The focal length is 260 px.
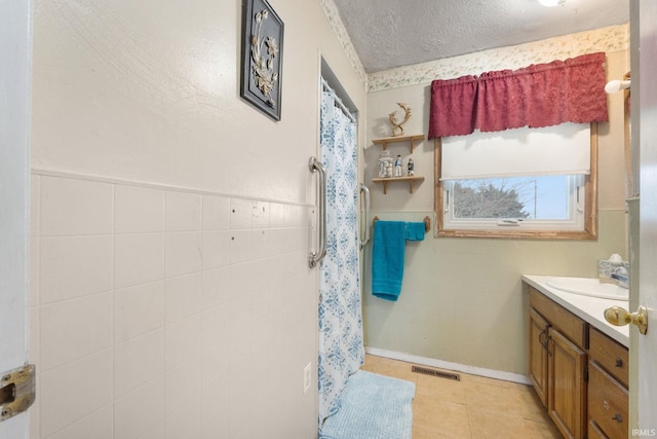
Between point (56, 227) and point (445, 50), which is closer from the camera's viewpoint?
point (56, 227)

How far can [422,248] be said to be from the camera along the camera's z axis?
219 cm

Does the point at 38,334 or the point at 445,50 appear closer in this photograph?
the point at 38,334

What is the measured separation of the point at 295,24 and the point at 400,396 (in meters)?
2.22

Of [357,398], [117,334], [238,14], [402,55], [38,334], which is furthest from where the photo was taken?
[402,55]

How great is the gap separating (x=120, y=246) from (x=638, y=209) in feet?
4.20

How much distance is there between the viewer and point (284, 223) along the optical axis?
1135mm

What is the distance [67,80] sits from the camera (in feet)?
1.50

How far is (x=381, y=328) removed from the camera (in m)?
2.30

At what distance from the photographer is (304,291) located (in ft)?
4.27

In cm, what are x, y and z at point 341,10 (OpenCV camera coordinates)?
(8, -129, 163)

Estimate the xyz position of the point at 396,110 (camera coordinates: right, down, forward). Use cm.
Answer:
(59, -94, 227)

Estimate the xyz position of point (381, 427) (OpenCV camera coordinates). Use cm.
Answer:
(30, 118, 150)

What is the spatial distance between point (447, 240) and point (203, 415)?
6.39 feet

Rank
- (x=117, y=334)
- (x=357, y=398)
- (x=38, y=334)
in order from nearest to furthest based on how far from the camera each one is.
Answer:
(x=38, y=334), (x=117, y=334), (x=357, y=398)

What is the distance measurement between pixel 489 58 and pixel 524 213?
1.21 m

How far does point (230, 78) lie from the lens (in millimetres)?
816

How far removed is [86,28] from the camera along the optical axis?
1.58 ft

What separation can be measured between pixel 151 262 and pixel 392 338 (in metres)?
2.13

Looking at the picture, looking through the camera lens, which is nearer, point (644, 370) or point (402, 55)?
point (644, 370)

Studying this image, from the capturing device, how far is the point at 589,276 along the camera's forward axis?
1.78m

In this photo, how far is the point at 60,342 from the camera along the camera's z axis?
45 cm

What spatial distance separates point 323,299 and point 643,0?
59.5 inches
